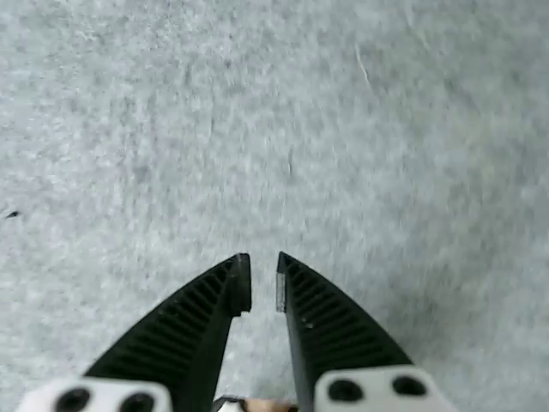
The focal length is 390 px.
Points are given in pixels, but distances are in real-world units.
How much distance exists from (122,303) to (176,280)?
1.62 inches

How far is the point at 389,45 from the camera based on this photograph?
0.22m

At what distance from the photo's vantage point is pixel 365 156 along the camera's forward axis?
0.23m

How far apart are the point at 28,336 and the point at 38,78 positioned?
170 millimetres

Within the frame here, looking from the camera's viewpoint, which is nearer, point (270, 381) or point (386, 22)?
point (386, 22)

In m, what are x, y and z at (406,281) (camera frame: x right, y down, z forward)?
(0.089, 0.051, 0.248)

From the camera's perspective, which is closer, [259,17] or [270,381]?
[259,17]

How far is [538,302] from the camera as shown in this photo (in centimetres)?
25.5

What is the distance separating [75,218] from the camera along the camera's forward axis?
0.809 feet

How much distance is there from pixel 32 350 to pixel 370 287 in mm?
234

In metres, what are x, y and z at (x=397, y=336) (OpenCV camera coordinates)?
(0.089, 0.090, 0.263)

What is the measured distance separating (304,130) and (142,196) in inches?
4.09

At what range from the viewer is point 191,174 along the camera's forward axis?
23.0cm

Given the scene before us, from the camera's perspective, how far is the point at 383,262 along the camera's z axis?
24.2cm

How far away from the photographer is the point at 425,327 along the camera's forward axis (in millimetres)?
261

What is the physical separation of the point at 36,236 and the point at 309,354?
227 mm

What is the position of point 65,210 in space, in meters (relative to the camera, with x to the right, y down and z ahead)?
(-0.125, 0.006, 0.246)

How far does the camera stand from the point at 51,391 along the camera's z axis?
0.230 feet

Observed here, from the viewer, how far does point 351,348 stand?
0.08 metres

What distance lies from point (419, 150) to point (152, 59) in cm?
15.9
